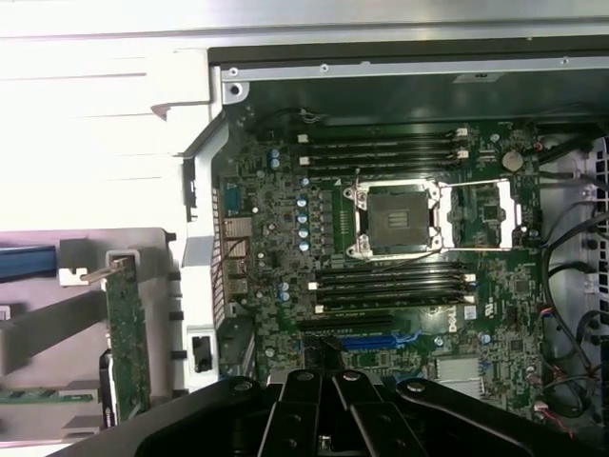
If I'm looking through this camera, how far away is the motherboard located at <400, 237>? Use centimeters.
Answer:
The depth is 35.8 cm.
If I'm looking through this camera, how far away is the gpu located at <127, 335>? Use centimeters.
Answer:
The depth is 31.4 cm.
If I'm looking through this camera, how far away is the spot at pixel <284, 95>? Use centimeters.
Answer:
The depth is 24.7 cm.
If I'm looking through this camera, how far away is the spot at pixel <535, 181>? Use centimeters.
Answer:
The depth is 36.3 cm.
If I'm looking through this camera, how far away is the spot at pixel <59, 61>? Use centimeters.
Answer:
The depth is 36.5 cm.
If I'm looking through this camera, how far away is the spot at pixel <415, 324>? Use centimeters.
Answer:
The depth is 36.3 cm.
